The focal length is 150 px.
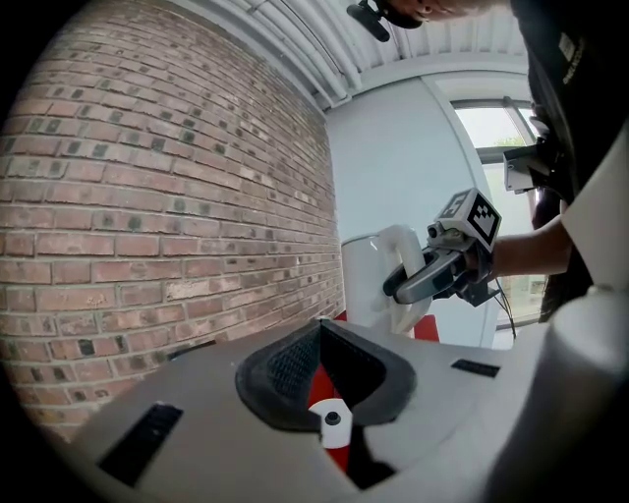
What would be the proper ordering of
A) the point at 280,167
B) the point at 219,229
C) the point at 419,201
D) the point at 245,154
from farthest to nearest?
the point at 419,201 > the point at 280,167 > the point at 245,154 > the point at 219,229

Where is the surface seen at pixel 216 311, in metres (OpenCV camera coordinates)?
(-0.308, 0.195, 0.384)

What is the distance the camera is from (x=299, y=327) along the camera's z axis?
0.313 ft

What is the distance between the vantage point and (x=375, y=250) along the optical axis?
0.234 metres

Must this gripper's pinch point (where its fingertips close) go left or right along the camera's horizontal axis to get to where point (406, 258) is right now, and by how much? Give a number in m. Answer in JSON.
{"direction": "right", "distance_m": 0.123}

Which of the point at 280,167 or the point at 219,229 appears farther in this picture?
the point at 280,167

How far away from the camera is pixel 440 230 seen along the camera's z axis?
7.26 inches

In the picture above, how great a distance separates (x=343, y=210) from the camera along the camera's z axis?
1.160 m

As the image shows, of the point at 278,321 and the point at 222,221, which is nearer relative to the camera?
the point at 222,221

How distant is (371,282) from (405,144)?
1203mm

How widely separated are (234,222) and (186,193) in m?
0.179

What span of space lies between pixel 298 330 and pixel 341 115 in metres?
1.745

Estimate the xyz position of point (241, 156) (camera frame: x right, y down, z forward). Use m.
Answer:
(-0.298, -0.361, 0.490)

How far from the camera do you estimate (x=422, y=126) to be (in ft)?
2.604

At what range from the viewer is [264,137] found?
0.591 metres

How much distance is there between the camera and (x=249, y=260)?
50.5 centimetres

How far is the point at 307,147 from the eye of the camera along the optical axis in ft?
2.930

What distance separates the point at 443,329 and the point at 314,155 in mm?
1467

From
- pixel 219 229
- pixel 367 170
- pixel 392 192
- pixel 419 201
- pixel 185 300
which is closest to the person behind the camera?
pixel 185 300

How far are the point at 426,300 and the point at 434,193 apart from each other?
99.0cm

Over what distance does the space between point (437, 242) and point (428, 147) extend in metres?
1.118

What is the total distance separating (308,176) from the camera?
2.873ft

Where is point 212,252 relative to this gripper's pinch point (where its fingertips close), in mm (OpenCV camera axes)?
(-326, -40, 288)

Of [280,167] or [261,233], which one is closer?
[261,233]

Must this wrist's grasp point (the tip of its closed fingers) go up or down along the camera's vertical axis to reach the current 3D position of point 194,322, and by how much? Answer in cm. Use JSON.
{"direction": "down", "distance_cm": 15.6}

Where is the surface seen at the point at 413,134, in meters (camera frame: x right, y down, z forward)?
(0.724, -0.868, 0.838)

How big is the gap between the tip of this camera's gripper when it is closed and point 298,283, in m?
0.631
